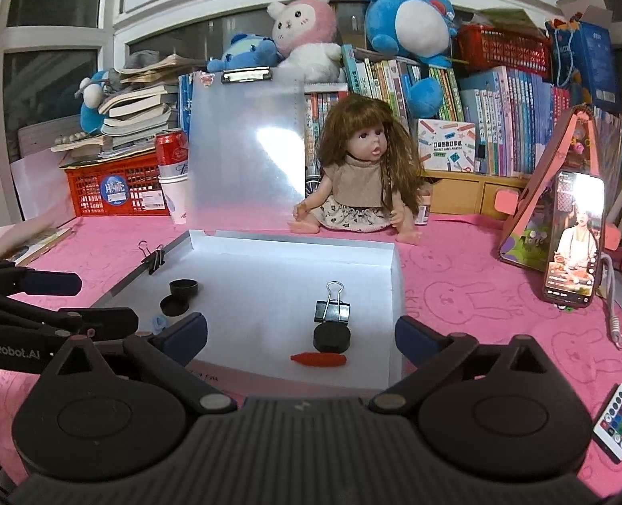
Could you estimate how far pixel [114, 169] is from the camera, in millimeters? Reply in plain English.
Pixel [114, 169] appears at a camera distance of 584 millimeters.
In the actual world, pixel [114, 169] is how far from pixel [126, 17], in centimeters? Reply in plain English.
The Euclidean distance from pixel [114, 169] to pixel [126, 17] measures 55.2 centimeters.
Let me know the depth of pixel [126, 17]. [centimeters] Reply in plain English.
The depth of pixel [126, 17] is 58.0 centimeters.
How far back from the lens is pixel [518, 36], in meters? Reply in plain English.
Seen from the camera, pixel [518, 36] lies at a depth of 0.391 meters.
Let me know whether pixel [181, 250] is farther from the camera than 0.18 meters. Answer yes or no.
Yes
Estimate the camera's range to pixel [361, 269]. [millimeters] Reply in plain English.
Pixel [361, 269] has a depth from the camera of 377 millimeters.
